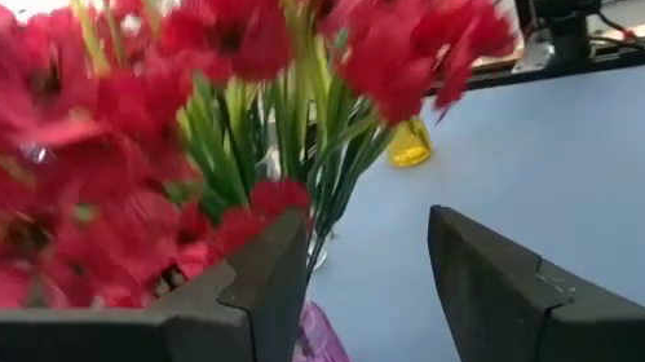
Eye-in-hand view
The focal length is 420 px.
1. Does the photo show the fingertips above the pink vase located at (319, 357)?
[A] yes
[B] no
A
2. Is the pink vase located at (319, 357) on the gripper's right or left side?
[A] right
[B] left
B
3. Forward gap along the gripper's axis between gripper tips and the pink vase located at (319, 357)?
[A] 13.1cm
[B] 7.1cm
A
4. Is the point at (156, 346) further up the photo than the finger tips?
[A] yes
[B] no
B
